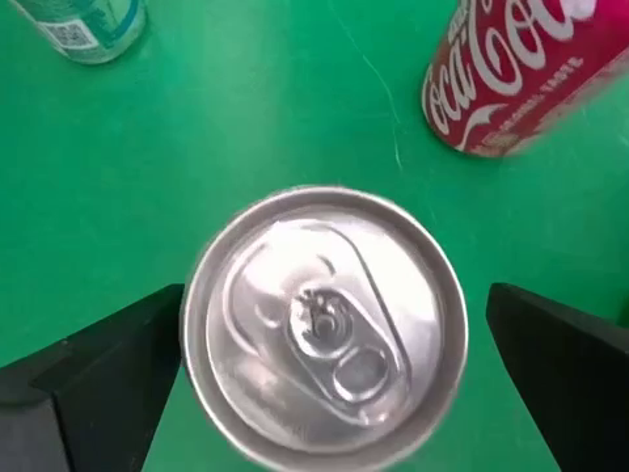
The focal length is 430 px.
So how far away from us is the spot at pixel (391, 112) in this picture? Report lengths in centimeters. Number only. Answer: 22.1
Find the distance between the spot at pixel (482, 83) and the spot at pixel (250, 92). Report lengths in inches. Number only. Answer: 4.6
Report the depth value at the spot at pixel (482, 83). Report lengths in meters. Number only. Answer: 0.159
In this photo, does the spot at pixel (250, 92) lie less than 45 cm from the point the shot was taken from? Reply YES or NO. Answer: YES.
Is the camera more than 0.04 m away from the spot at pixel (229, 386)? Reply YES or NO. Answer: YES.
